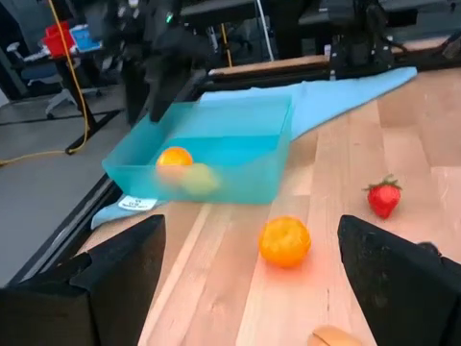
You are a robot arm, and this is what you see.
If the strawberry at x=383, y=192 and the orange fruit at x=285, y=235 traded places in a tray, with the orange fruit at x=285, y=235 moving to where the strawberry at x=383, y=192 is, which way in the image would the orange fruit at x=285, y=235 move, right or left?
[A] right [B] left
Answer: A
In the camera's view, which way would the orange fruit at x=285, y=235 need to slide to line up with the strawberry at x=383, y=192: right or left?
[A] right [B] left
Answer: A
